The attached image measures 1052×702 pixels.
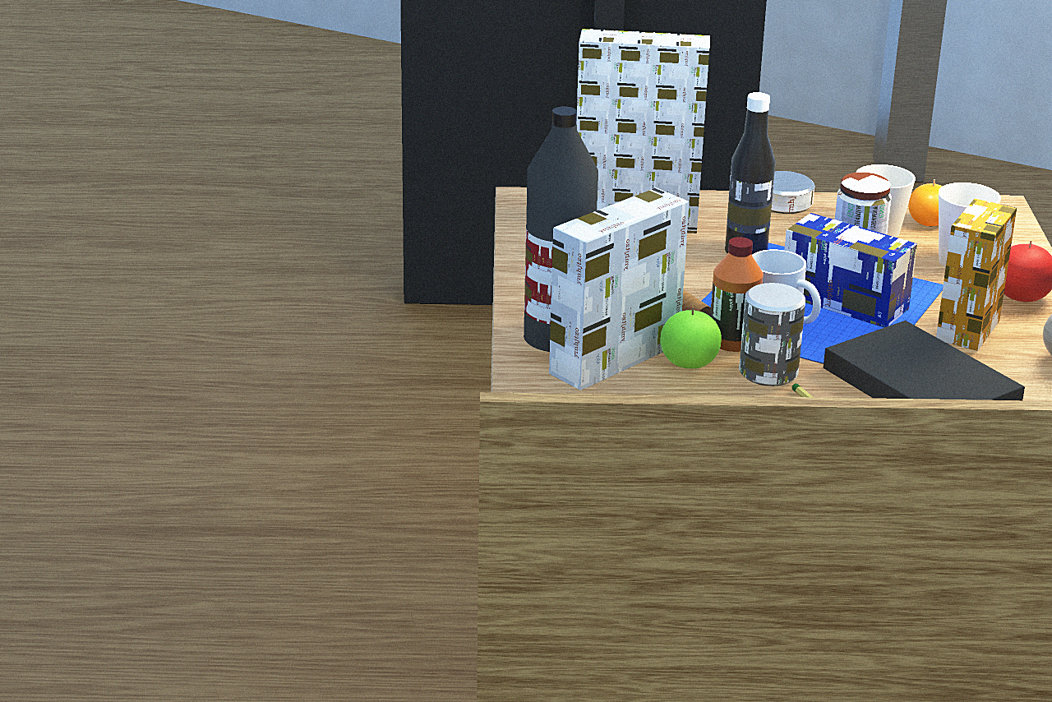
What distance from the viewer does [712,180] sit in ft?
13.71

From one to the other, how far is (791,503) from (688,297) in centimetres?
50.2

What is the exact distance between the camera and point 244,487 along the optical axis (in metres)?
3.66

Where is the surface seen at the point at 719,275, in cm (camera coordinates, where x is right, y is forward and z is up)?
(24.4, 247.4, 9.5)

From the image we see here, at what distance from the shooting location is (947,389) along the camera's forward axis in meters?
2.38

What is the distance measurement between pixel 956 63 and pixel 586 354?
2935mm

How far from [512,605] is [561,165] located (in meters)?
0.54

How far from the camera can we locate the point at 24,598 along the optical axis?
3342 mm

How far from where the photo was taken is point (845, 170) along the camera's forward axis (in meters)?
5.02

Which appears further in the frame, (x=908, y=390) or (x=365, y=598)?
(x=365, y=598)

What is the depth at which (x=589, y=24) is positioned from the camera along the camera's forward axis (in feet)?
13.16

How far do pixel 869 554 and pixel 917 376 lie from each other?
12.26 inches

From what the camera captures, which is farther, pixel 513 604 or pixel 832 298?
pixel 832 298

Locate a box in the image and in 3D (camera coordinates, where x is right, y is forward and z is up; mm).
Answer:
(643, 113), at (164, 2740, 332)

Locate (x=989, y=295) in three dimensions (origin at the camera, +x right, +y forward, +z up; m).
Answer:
(0.590, 2.503, 0.071)

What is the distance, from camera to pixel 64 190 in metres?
4.82

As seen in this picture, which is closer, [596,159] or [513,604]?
[513,604]

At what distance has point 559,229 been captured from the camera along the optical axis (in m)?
2.35
